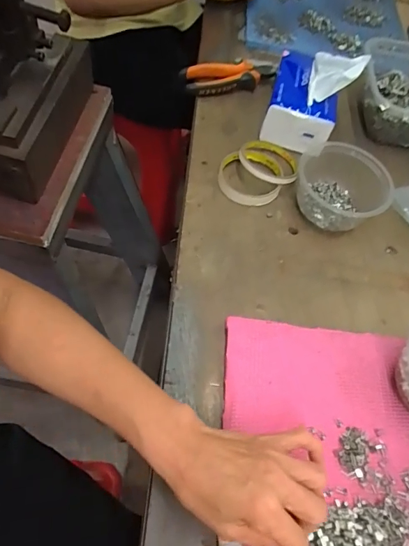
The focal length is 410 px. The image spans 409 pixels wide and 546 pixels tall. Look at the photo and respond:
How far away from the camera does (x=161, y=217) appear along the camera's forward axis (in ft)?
4.35

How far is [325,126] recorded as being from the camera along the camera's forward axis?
0.54 meters

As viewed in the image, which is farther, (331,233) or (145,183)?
(145,183)

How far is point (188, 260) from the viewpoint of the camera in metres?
0.47

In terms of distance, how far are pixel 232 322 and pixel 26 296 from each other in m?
0.20

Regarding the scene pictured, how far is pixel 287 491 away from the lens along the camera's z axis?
0.29m

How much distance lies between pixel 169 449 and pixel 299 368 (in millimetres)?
162

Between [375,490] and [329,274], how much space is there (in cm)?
22.9

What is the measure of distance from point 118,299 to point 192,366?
0.86 metres

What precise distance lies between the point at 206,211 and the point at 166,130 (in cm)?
59.1

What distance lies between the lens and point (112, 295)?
1.24 m

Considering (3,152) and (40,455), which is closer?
(3,152)

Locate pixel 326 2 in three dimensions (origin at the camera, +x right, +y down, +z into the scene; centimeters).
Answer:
(23.1, -51.2, 77.8)

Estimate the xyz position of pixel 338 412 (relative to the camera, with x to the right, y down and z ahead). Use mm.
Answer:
(129, 134, 395)

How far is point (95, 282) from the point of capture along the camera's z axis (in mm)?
1243

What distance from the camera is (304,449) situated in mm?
332

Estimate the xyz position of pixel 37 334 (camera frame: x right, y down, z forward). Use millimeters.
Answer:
(-140, 52, 344)

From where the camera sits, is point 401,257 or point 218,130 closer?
point 401,257

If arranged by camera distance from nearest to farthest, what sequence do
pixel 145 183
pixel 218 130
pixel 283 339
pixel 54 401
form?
1. pixel 283 339
2. pixel 218 130
3. pixel 54 401
4. pixel 145 183

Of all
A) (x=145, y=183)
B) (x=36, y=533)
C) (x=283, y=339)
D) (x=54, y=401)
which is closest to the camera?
(x=283, y=339)

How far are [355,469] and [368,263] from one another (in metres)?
0.24

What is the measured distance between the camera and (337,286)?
1.582ft

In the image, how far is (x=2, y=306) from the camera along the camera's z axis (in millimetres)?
342
